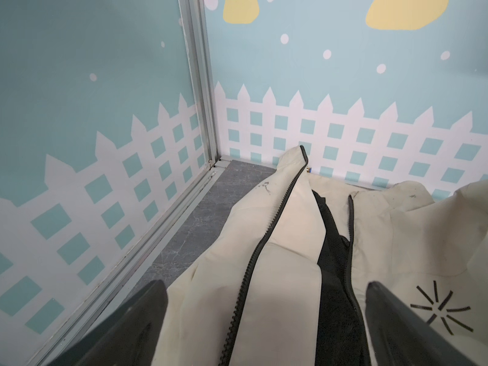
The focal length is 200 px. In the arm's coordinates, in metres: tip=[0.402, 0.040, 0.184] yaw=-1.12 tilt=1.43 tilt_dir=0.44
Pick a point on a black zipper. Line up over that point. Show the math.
Black zipper: pixel (238, 313)
Spot straight below the gripper: (261, 354)
Gap right in the image ≈ -0.018 m
Gap up in the image ≈ 0.023 m
Image right, in the arm's axes = (cos(yaw), sin(yaw)) = (cos(-1.12), sin(-1.12)) = (0.436, -0.900)
Image up, in the arm's axes = (-sin(yaw), cos(yaw)) = (0.900, 0.436)
Move = gap right * image right + gap up * image up = -0.018 * (0.436, -0.900) + 0.023 * (0.900, 0.436) = (0.013, 0.026) m
New position = tip + move = (0.402, 0.040) + (0.013, 0.026) = (0.415, 0.066) m
Distance to move = sqrt(0.013^2 + 0.026^2) = 0.029 m
Lined up to begin with (within 0.02 m)? 0.029 >= 0.02, so no
